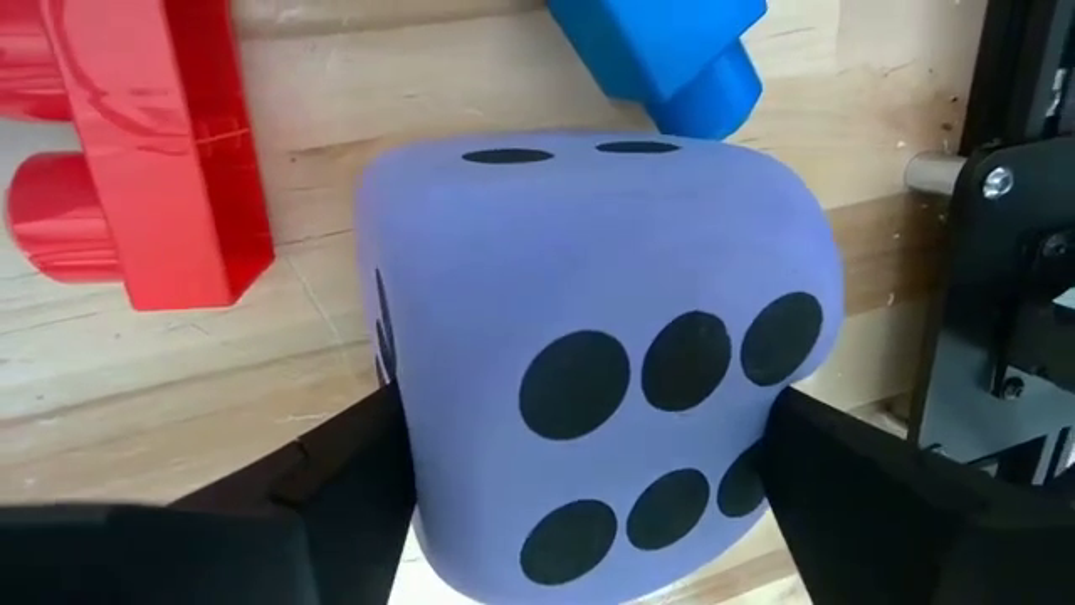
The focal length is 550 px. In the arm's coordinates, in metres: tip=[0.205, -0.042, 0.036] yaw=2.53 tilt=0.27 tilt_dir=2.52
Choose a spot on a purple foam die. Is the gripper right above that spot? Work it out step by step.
Purple foam die: at (607, 336)
Where the gripper would land: (590, 397)
Offset right in the picture ≈ -0.008 m (as if seen from straight overhead; perspective puts the point's pixel right of the landing spot)
Offset up in the picture ≈ 0.026 m
Picture right, in the arm's axes = (cos(yaw), sin(yaw)) = (cos(2.53), sin(2.53)) = (-0.819, 0.574)
Picture up, in the arm's axes = (-sin(yaw), cos(yaw)) = (-0.574, -0.819)
Move = offset right · picture right + offset up · picture up = -0.008 · (-0.819, 0.574) + 0.026 · (-0.574, -0.819) = (-0.008, -0.026) m
Goal = tip + move = (0.205, -0.042) + (-0.008, -0.026) = (0.197, -0.068) m
Length of the move = √((-0.008)² + (-0.026)²) = 0.027 m
Lined up (within 0.02 m)? 0.027 ≥ 0.02, so no
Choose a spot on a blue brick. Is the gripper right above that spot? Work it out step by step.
Blue brick: at (662, 61)
Where the gripper would land: (590, 397)
Offset right in the picture ≈ 0.022 m
Offset up in the picture ≈ 0.063 m
Picture right, in the arm's axes = (cos(yaw), sin(yaw)) = (cos(2.53), sin(2.53)) = (-0.819, 0.574)
Picture up, in the arm's axes = (-sin(yaw), cos(yaw)) = (-0.574, -0.819)
Move = offset right · picture right + offset up · picture up = 0.022 · (-0.819, 0.574) + 0.063 · (-0.574, -0.819) = (-0.054, -0.039) m
Goal = tip + move = (0.205, -0.042) + (-0.054, -0.039) = (0.151, -0.081) m
Length of the move = √((-0.054)² + (-0.039)²) = 0.067 m
Lined up (within 0.02 m)? 0.067 ≥ 0.02, so no
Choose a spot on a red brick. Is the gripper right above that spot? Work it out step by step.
Red brick: at (145, 152)
Where the gripper would land: (590, 397)
Offset right in the picture ≈ -0.073 m
Offset up in the picture ≈ 0.048 m
Picture right, in the arm's axes = (cos(yaw), sin(yaw)) = (cos(2.53), sin(2.53)) = (-0.819, 0.574)
Picture up, in the arm's axes = (-sin(yaw), cos(yaw)) = (-0.574, -0.819)
Move = offset right · picture right + offset up · picture up = -0.073 · (-0.819, 0.574) + 0.048 · (-0.574, -0.819) = (0.032, -0.081) m
Goal = tip + move = (0.205, -0.042) + (0.032, -0.081) = (0.237, -0.123) m
Length of the move = √(0.032² + (-0.081)²) = 0.087 m
Lined up (within 0.02 m)? 0.087 ≥ 0.02, so no
